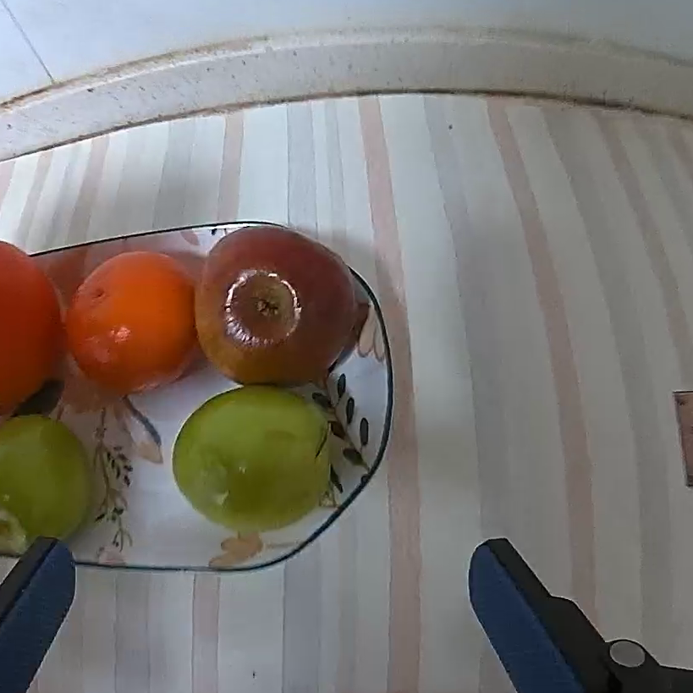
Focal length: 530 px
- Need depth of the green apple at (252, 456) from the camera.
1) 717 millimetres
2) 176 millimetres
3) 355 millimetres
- 2)
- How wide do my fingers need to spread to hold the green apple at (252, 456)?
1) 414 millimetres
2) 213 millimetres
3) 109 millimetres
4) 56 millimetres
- 4)
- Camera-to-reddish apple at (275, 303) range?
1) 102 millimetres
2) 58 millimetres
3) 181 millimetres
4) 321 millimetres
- 3)
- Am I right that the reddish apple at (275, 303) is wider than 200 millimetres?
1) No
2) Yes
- 1)
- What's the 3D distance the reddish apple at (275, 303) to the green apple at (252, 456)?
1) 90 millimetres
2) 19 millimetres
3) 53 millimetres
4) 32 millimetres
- 3)
